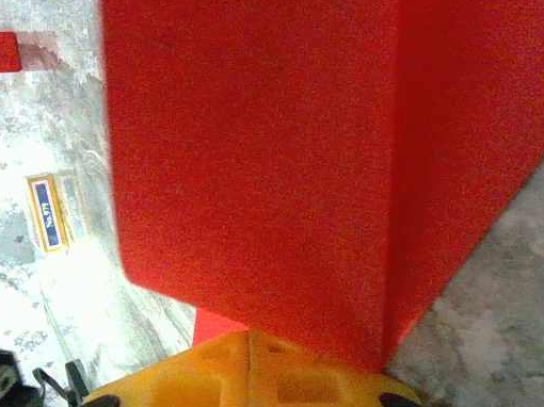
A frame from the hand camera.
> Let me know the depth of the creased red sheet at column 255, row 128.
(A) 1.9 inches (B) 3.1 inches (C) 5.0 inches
B
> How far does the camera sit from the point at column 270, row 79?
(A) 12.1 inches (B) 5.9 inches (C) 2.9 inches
C
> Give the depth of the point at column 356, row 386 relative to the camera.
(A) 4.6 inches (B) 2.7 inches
B
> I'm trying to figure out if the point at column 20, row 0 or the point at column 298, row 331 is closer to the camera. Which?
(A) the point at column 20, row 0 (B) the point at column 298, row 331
B
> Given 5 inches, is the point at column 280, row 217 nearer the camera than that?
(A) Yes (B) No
A
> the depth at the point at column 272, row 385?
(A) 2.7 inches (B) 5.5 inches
A
